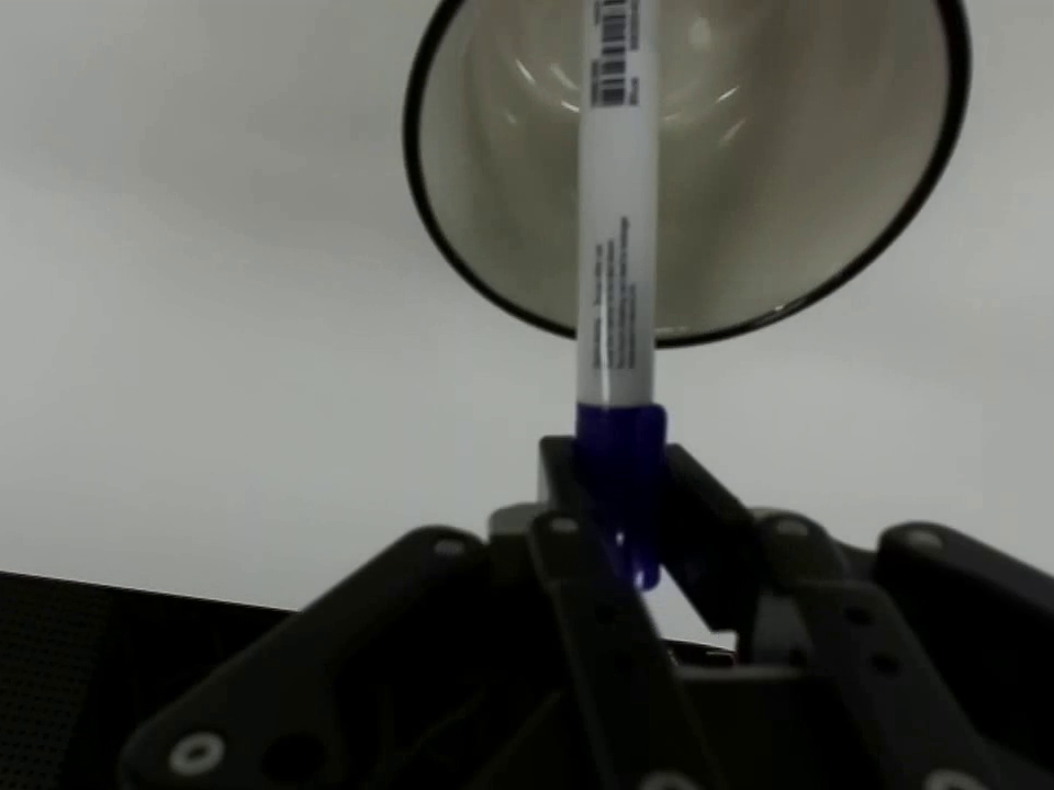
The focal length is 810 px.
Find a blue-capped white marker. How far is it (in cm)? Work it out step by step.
Pixel: (621, 424)
Opposite edges: (579, 294), (654, 294)
Size in the image = 654 - 579 = 75 px
Actual size ≈ 1.5 cm
Distance from the camera = focal length × actual size / size in the image = 810 × 1.5 / 75 = 16.2 cm
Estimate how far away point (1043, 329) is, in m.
0.28
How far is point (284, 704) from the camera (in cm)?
8.9
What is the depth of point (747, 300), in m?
0.18
